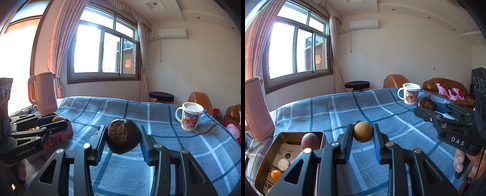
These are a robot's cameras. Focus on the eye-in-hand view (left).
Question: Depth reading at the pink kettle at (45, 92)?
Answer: Around 37.8 centimetres

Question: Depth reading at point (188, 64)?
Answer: Around 167.6 centimetres

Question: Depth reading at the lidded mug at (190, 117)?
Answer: Around 26.8 centimetres

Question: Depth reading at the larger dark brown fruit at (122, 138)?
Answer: Around 9.5 centimetres

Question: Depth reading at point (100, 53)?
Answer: Around 143.1 centimetres

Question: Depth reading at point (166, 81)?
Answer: Around 219.6 centimetres

